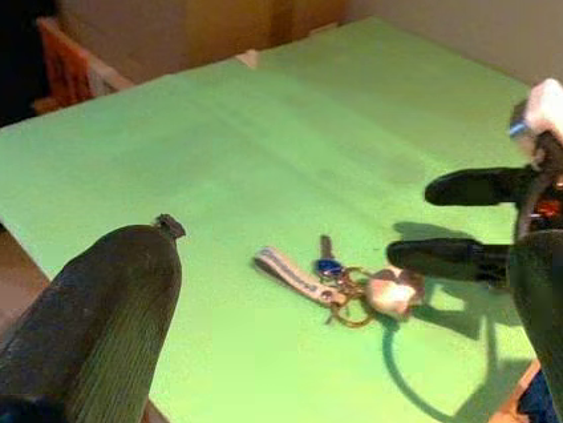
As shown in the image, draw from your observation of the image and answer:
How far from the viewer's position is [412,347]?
34.9 cm

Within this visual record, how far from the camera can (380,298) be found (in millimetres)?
363

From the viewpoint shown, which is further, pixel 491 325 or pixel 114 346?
pixel 491 325

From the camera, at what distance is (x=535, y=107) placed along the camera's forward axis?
25.9 cm

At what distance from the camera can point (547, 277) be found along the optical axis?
0.284 ft

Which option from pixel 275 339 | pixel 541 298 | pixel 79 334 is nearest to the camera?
pixel 79 334

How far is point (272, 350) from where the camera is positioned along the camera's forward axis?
0.340 meters

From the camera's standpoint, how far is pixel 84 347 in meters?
0.064

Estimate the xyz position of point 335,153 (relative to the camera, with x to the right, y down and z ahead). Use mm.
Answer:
(52, -54, 516)

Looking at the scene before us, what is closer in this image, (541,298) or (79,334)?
(79,334)

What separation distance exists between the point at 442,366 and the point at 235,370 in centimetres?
12.9

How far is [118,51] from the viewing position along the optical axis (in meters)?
0.791

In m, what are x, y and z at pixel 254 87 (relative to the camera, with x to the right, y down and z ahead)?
(-0.029, -0.136, 0.600)

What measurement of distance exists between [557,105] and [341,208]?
0.698 feet

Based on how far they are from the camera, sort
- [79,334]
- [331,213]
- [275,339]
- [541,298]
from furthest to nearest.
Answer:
[331,213], [275,339], [541,298], [79,334]

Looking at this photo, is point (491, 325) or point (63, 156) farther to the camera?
point (63, 156)

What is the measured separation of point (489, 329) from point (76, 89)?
2.491 ft

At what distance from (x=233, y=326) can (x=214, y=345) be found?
0.69 inches

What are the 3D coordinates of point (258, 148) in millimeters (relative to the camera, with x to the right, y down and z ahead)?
(-21, -59, 510)

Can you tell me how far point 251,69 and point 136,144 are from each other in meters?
0.197

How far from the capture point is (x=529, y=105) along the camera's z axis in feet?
0.867

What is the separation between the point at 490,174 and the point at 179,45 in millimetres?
445

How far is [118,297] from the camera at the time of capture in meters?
0.074
